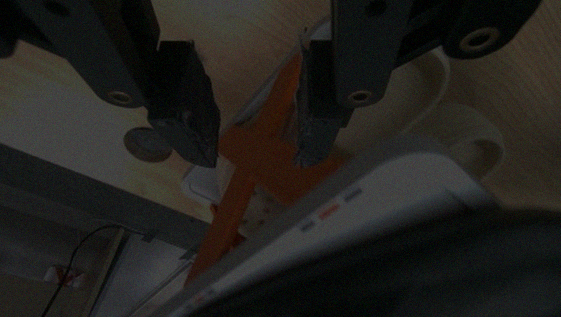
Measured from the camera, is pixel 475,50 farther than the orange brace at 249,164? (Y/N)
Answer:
N
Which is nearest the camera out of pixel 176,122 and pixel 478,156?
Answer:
pixel 176,122
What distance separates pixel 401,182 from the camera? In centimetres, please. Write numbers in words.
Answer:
eleven centimetres
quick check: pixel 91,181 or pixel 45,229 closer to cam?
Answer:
pixel 91,181
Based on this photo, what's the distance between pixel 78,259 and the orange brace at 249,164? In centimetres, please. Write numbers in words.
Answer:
one hundred ninety-one centimetres
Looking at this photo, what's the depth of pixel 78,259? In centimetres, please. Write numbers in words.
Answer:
one hundred sixty-three centimetres
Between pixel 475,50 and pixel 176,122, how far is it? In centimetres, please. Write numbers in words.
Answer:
seven centimetres
